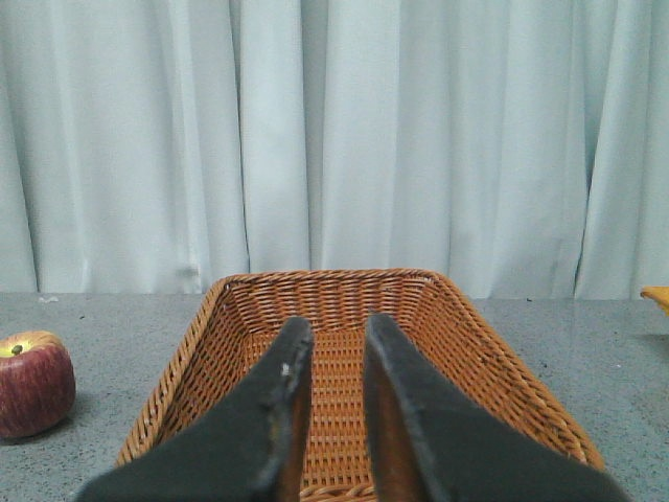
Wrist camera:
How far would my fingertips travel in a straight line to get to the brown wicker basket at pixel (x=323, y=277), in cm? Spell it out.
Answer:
Forty-three centimetres.
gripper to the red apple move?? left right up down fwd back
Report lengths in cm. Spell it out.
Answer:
Left: twenty-one centimetres; down: sixteen centimetres; forward: twenty-one centimetres.
